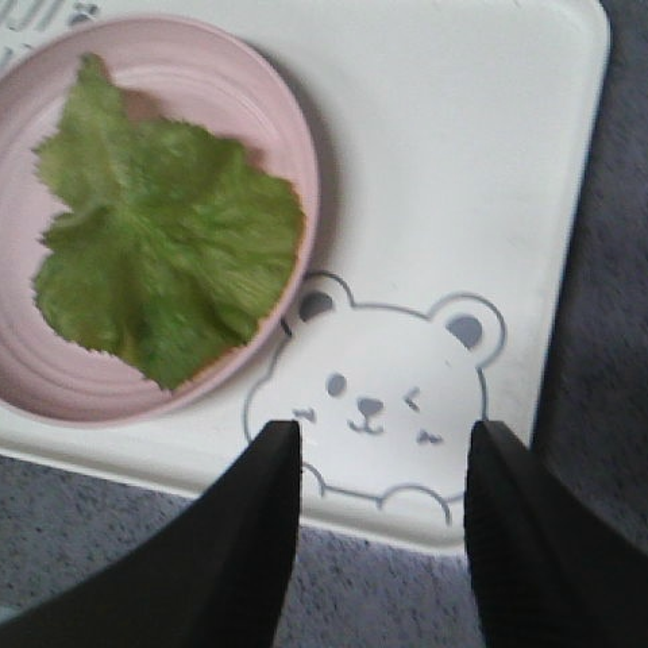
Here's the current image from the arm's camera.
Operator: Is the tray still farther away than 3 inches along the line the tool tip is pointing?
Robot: Yep
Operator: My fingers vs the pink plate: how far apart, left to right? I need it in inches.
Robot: My estimate is 4.0 inches to the left.
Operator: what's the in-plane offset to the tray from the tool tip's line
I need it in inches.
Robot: 1.2 inches to the right and 1.7 inches up.
